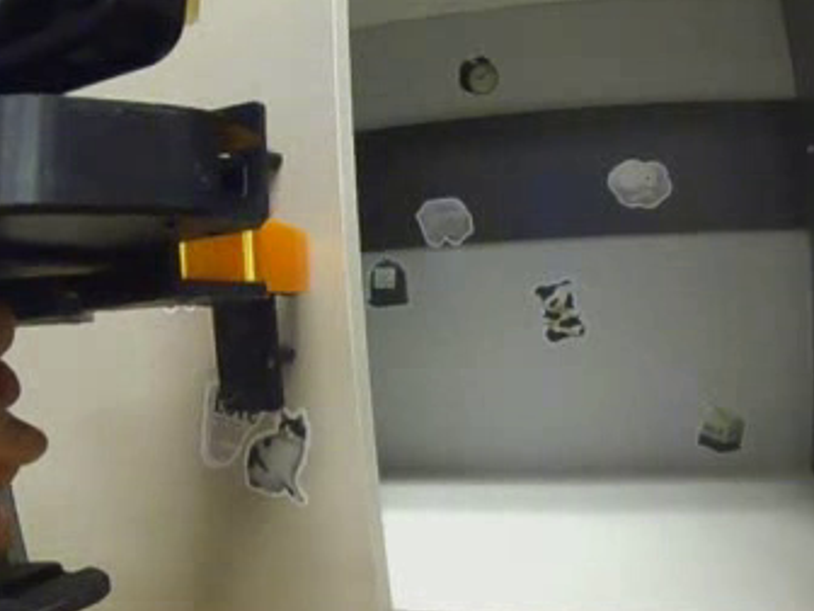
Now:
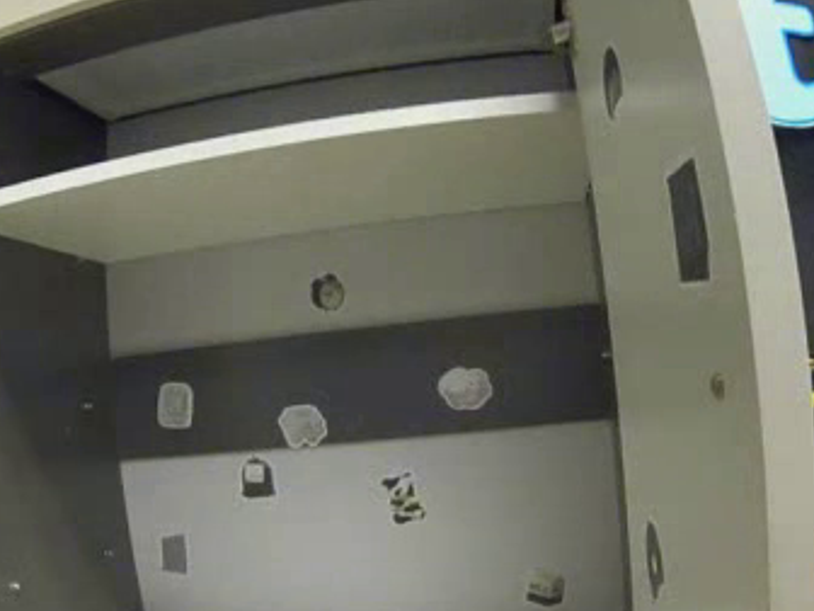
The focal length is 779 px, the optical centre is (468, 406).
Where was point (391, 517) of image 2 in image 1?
[544, 333]
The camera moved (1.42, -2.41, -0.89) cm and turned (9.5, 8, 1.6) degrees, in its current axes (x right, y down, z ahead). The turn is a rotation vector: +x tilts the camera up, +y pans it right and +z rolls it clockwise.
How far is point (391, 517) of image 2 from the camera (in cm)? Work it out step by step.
Match in image 1: (544, 333)
Lens distortion: too large to triangulate
Estimated depth: about 25.2 cm
